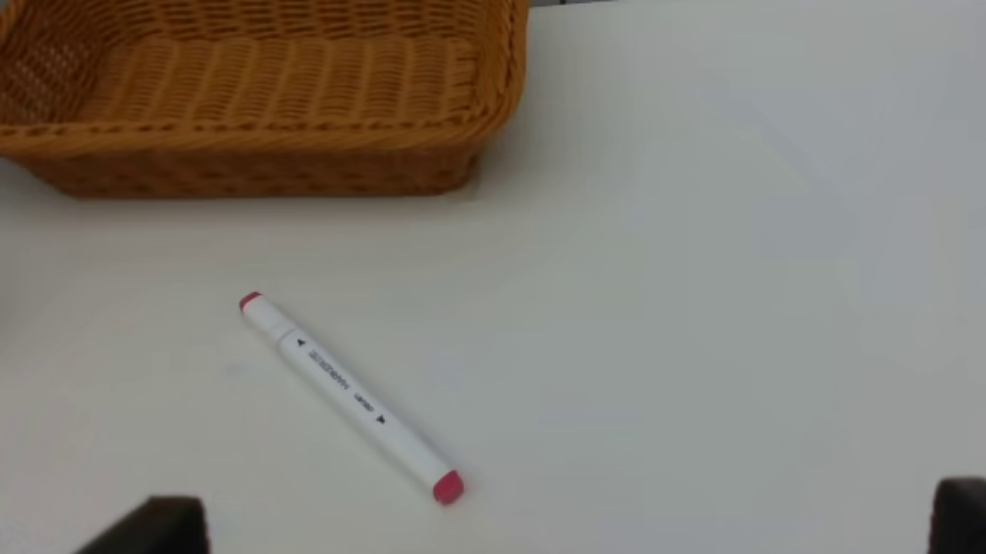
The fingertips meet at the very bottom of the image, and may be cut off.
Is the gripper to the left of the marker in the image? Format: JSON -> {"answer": false}
